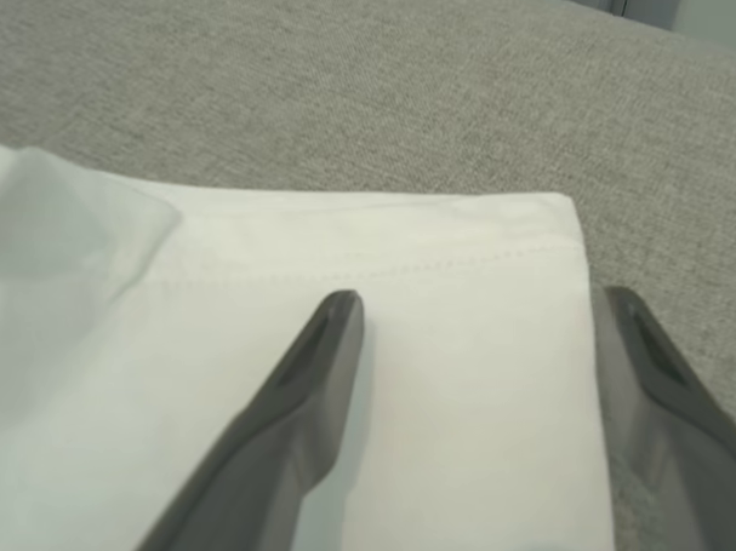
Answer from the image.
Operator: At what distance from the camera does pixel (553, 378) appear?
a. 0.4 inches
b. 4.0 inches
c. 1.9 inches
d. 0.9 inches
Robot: b
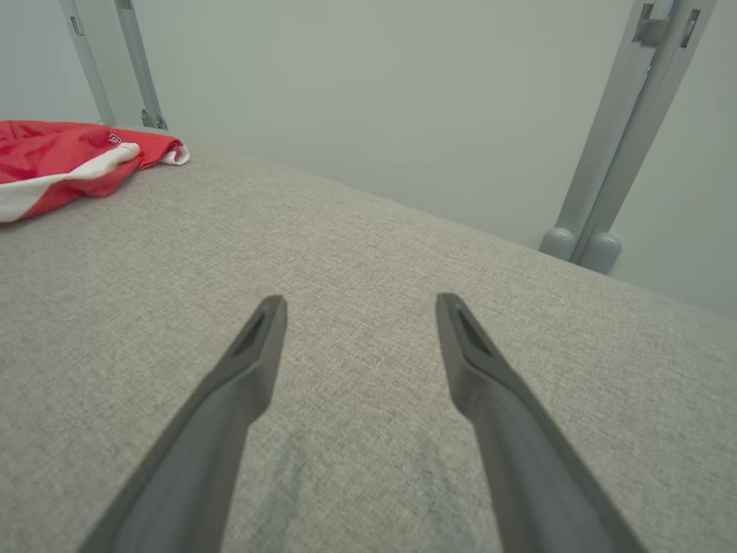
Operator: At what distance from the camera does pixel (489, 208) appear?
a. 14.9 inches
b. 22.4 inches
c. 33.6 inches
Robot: b
